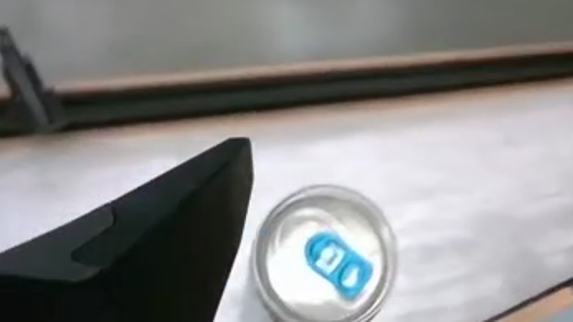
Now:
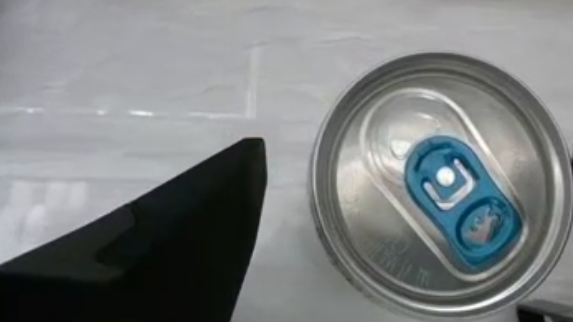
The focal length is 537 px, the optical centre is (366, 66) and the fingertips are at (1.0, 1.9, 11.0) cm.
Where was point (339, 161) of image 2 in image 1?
[267, 259]
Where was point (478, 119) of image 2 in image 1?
[342, 220]
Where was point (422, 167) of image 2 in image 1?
[313, 250]
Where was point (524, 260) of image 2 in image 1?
[376, 291]
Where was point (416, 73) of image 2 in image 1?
[303, 200]
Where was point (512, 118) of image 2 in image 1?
[359, 214]
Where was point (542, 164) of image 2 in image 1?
[379, 236]
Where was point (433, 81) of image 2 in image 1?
[315, 203]
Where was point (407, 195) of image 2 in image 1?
[308, 268]
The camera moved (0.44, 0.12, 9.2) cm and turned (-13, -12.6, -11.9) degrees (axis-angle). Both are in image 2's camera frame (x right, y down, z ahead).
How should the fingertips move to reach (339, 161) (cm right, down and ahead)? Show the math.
Match in image 1: (267, 259)
Lens distortion: small
Corrected for the turn = (267, 259) rotated by (13, 12.6, 11.9) degrees = (365, 117)
Disparity in y = 117 − 161 = -44 px
Pixels from centre = 117 − 66 = 51 px
Depth = (focal length × move down − pixels from centre × move ahead) / disparity = (537 × 0.12 − 51 × 9.2) / (-44) = (64.44 − 469.2) / (-44) = -404.76 / (-44) = 9.2 cm
Right of the camera = (x − centre x) × depth / focal length = (339 − 366) × 9.2 / 537 = -0.5 cm
Down from the camera = (y − centre y) × depth / focal length = (161 − 66) × 9.2 / 537 = 1.6 cm
From the fingertips = (right, down, depth) − fingertips = (-0.5, 1.6, 9.2) − (1.0, 1.9, 11.0) = (-1.5, -0.3, -1.8) cm
Between the fingers? yes
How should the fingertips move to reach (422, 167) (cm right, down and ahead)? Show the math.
Match in image 1: (313, 250)
Lens distortion: small
Corrected for the turn = (313, 250) rotated by (13, 12.6, 11.9) degrees = (408, 120)
Disparity in y = 120 − 167 = -47 px
Pixels from centre = 120 − 66 = 54 px
Depth = (focal length × move down − pixels from centre × move ahead) / disparity = (537 × 0.12 − 54 × 9.2) / (-47) = (64.44 − 496.8) / (-47) = -432.36 / (-47) = 9.2 cm
Right of the camera = (x − centre x) × depth / focal length = (422 − 366) × 9.2 / 537 = 1.0 cm
Down from the camera = (y − centre y) × depth / focal length = (167 − 66) × 9.2 / 537 = 1.7 cm
From the fingertips = (right, down, depth) − fingertips = (1.0, 1.7, 9.2) − (1.0, 1.9, 11.0) = (0.0, -0.2, -1.8) cm
Between the fingers? yes
